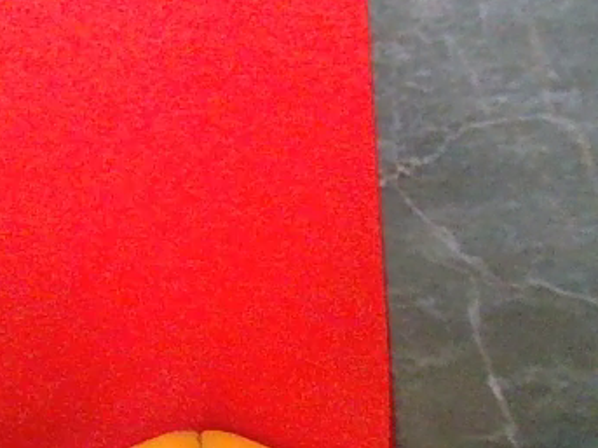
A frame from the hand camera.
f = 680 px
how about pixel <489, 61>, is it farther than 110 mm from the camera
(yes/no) No
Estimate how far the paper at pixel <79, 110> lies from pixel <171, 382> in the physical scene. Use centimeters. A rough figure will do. 4
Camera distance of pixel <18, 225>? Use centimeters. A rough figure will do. 10
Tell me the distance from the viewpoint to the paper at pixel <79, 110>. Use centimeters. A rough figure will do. 9
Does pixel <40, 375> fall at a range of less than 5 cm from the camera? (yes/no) No
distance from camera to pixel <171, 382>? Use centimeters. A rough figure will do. 9
